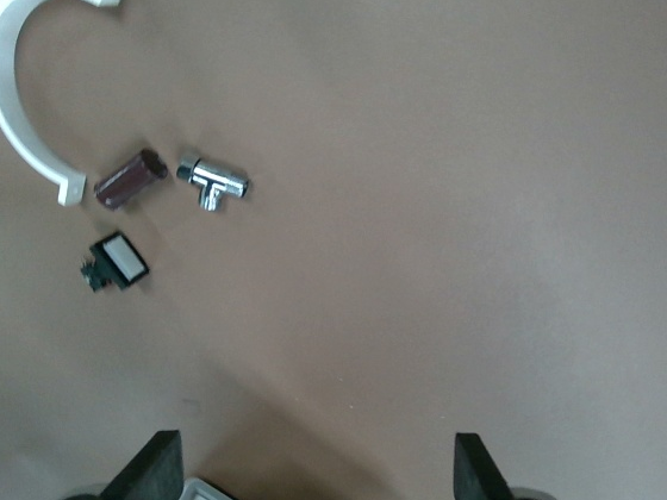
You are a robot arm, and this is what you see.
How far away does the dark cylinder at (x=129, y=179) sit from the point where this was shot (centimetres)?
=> 39.6 centimeters
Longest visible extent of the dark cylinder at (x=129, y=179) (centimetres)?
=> 6.7 centimeters
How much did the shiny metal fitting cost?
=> I can't tell its price from a photo.
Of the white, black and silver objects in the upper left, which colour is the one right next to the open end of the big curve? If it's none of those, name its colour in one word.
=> Brown
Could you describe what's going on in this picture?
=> A few small objects lie on a plain brownish-beige surface, mostly toward the upper left: a curved white piece, a dark reddish-brown cylinder, a shiny T-shaped metal fitting and a black part with a pale rectangular face. Two dark gripper fingers reach in from the bottom edge, with part of a light-coloured object beside the left one. Most of the right side is empty.
